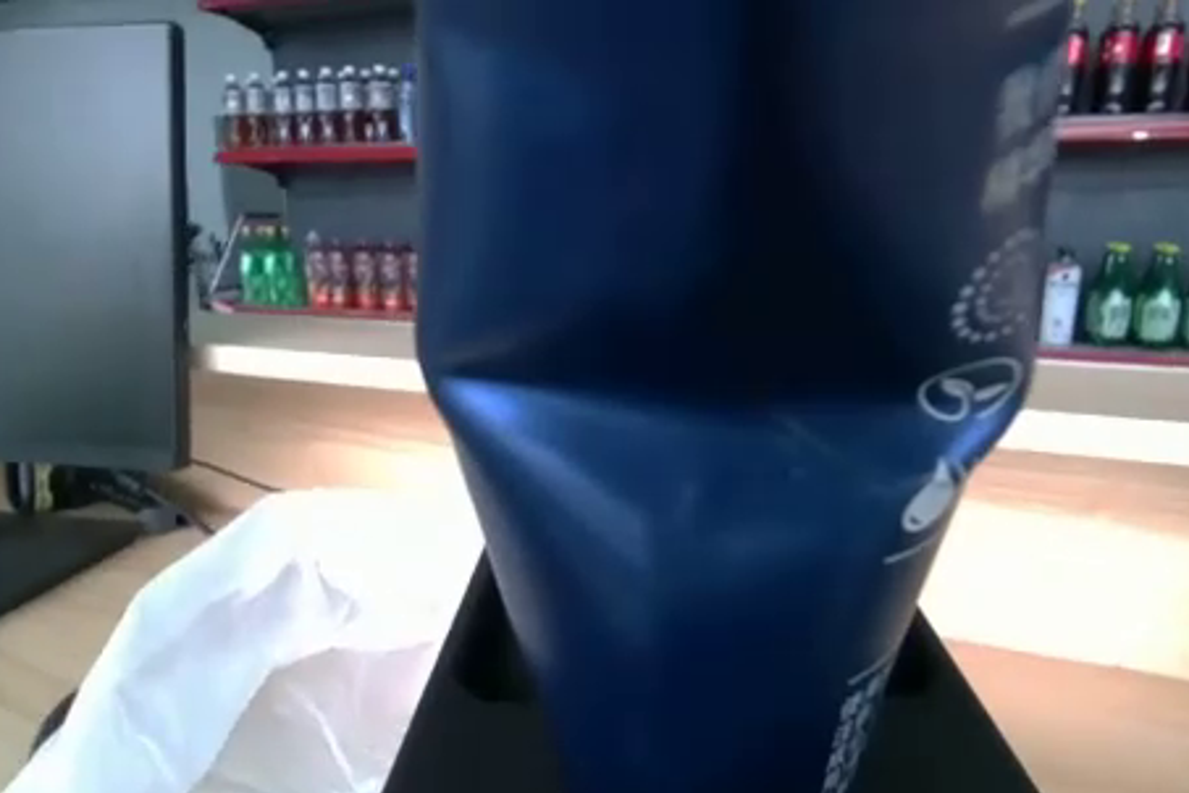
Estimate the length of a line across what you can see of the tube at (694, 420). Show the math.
Real span ~ 3.5 cm
Edges: (444, 420), (1011, 420)
Span in the image = 1011 - 444 = 567 px
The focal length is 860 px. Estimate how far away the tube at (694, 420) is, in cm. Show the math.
Depth = focal length * real span / span in the image = 860 * 3.5 / 567 = 5.3 cm
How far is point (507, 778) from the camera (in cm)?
7.1
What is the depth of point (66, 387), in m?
0.57
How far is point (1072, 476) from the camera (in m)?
0.48
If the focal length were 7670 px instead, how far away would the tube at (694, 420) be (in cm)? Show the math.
Depth = focal length * real span / span in the image = 7670 * 3.5 / 567 = 47.3 cm
